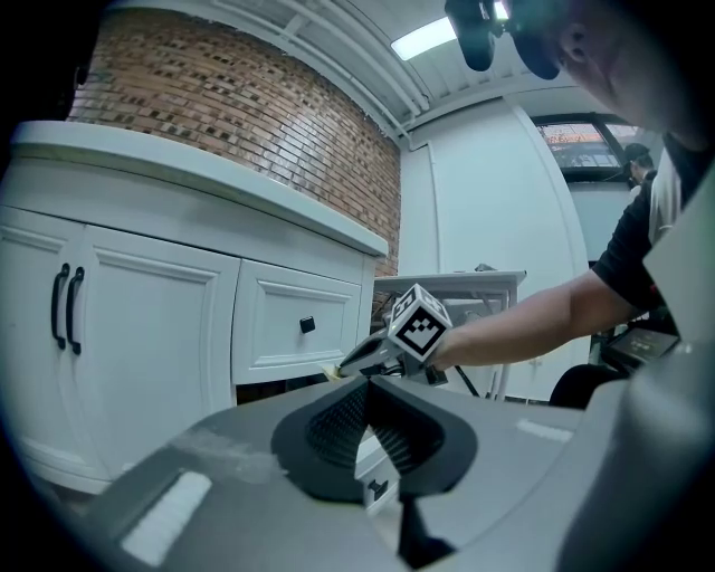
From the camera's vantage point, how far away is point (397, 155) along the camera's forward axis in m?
1.391

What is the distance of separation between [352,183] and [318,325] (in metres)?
0.979

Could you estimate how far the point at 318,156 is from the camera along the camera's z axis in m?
0.816

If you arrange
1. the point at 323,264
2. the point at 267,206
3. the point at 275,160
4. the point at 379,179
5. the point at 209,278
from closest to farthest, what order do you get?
the point at 209,278 → the point at 267,206 → the point at 323,264 → the point at 275,160 → the point at 379,179

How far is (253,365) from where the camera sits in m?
0.266

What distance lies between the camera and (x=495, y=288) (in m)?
0.512

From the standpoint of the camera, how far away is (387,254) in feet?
1.488

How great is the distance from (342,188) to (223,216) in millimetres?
864

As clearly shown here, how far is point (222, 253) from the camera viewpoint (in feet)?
0.775

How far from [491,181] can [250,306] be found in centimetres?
148.2

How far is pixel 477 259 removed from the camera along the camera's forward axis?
0.923 m

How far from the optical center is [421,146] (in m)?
1.261

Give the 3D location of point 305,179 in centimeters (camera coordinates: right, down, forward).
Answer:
(-28.8, -57.0, 77.1)

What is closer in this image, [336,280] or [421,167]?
[336,280]

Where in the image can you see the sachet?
(329, 372)

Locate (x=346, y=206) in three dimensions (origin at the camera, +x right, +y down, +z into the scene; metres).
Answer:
(-0.083, -0.495, 0.957)

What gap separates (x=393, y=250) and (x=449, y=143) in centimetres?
110.8

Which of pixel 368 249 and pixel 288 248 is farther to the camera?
pixel 368 249
